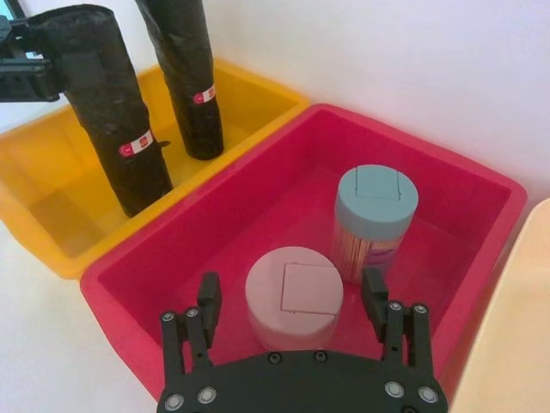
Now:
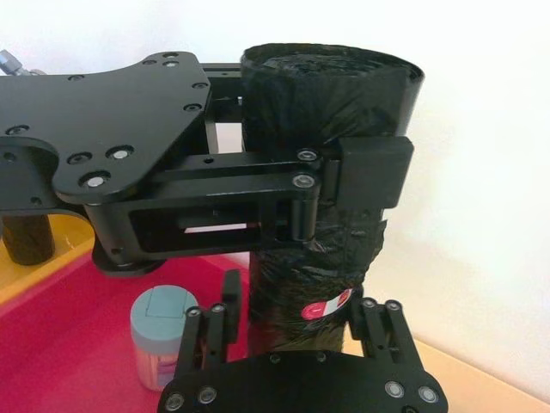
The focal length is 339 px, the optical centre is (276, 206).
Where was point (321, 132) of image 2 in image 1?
moved
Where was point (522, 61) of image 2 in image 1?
out of view
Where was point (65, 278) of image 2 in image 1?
[254, 161]
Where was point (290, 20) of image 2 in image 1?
out of view
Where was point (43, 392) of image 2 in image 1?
[244, 276]
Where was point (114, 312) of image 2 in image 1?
[294, 206]
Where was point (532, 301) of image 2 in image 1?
out of view
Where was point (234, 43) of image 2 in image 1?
out of view
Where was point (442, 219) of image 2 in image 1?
out of view
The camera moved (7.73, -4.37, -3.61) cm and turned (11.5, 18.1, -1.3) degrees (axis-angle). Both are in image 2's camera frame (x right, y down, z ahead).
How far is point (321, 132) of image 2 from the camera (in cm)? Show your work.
Same point in image 1: it moved, so can't triangulate
Depth by eye ≈ 9.2 cm
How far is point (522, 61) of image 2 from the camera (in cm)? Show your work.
Same point in image 1: out of view, so can't triangulate
Depth by eye ≈ 17.7 cm
